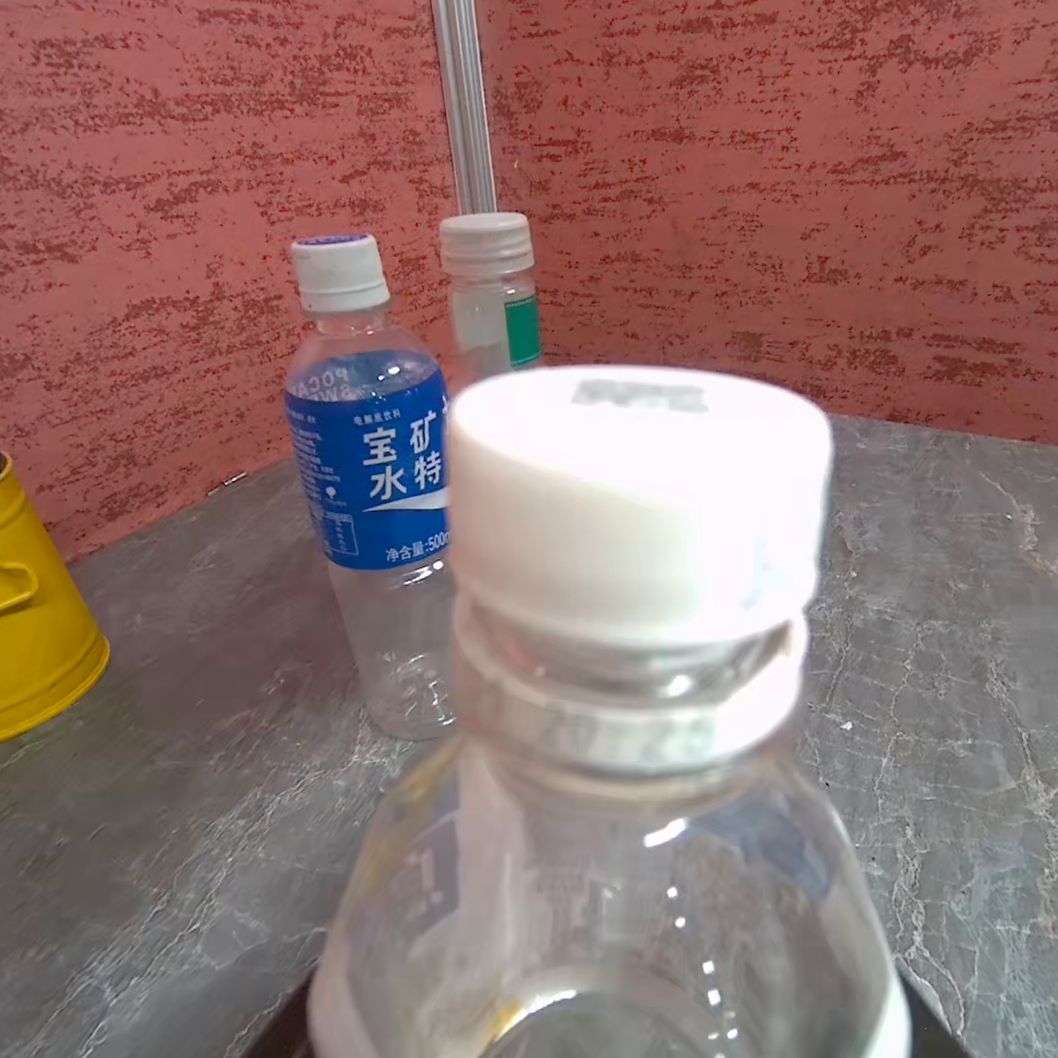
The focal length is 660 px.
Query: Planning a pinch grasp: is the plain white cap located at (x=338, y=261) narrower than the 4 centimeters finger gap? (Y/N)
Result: Y
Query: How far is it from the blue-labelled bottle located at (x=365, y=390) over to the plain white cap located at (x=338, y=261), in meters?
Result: 0.042
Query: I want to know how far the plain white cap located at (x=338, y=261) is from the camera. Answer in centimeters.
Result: 23.0
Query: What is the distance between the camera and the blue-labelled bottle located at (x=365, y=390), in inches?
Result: 9.5
